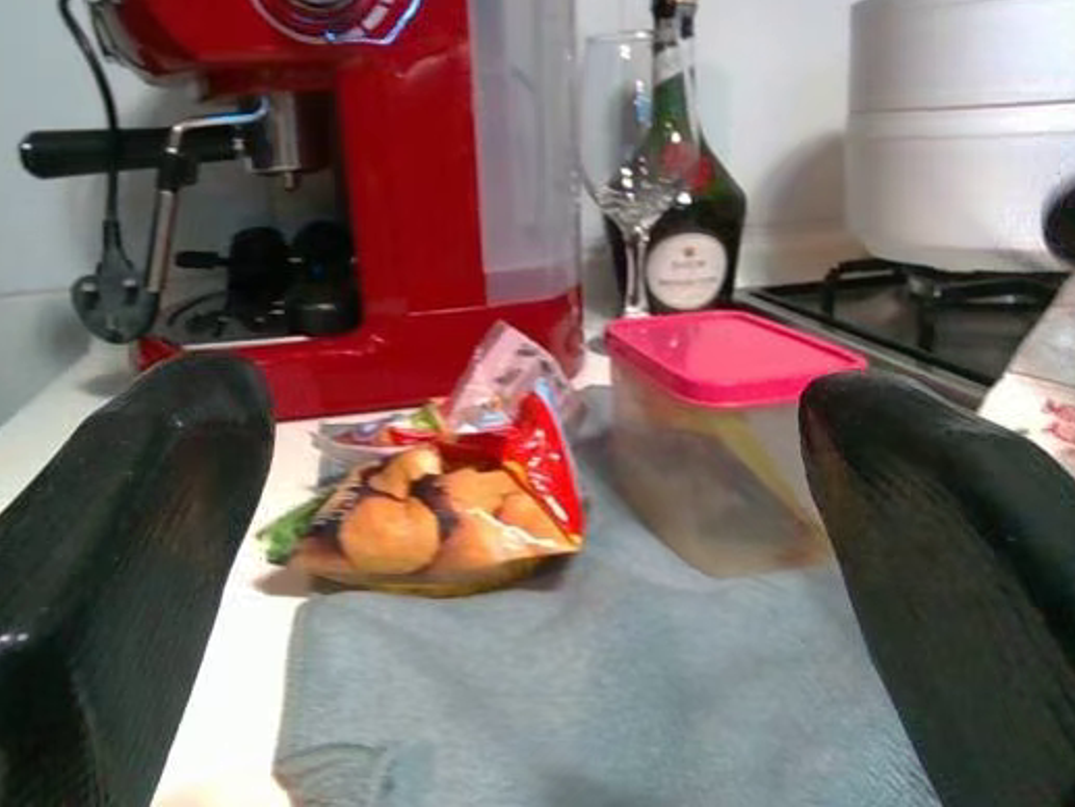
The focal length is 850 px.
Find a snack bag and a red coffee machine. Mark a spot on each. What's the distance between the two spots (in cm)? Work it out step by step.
Snack bag: pixel (450, 516), depth ≈ 25.2 cm
Red coffee machine: pixel (375, 11), depth ≈ 41.3 cm
Gap across the image ≈ 21.1 cm
Depth gap = 41.3 - 25.2 = 16.1 cm
Distance = √(gap across the image² + depth gap²) = √(21.1² + 16.1²) = 26.5 cm
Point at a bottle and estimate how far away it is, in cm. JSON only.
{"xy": [695, 236], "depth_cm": 56.8}
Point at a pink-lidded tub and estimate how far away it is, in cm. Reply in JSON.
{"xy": [708, 381], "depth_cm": 25.5}
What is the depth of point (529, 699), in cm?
20.8
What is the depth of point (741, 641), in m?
0.229
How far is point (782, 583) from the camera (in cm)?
25.3
